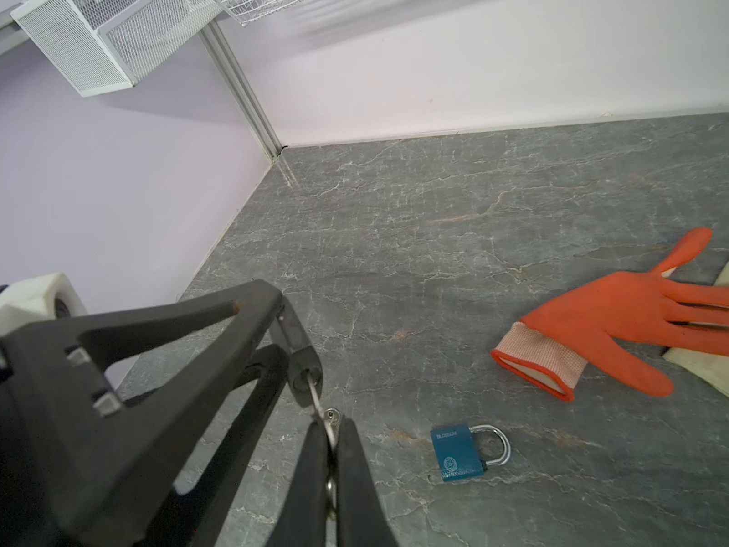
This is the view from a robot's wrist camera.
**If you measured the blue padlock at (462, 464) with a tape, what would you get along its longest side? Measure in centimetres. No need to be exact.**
Approx. 6 cm

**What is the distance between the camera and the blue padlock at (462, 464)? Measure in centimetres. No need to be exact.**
Approx. 26 cm

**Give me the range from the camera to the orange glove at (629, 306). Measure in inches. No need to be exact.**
Approx. 10 in

